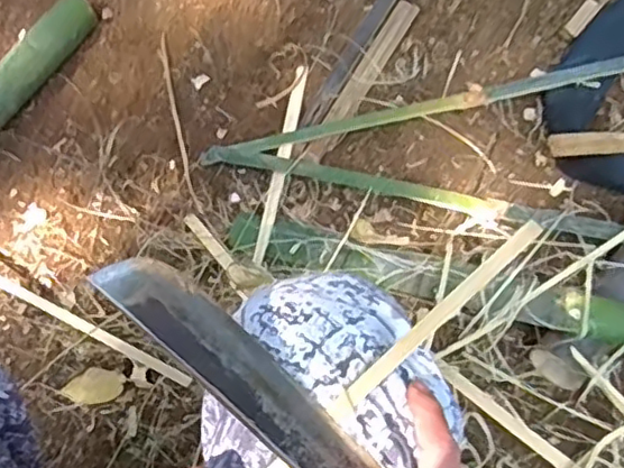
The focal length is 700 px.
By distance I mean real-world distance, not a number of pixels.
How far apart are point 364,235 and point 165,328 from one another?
0.568m

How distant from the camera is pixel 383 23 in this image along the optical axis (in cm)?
96.4

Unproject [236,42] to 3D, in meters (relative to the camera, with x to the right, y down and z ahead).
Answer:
(-0.106, -0.252, 0.965)

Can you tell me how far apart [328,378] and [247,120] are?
62.6 cm

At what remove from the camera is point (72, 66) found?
954mm

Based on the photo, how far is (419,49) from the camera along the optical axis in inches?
37.88

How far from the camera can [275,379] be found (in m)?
0.340

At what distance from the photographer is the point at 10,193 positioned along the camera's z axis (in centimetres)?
87.1

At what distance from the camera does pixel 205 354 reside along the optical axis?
1.063 ft

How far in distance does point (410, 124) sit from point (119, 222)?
0.393 meters

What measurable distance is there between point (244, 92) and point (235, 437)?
2.120ft

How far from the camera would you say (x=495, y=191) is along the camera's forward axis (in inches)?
35.61

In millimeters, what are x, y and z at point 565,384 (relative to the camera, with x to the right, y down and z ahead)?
(281, 173, 797)

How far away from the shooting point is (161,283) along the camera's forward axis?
32.3 centimetres

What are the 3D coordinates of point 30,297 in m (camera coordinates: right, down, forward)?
(-0.343, 0.079, 0.812)

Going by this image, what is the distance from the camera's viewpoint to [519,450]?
0.782 m

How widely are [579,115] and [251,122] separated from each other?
0.411 m
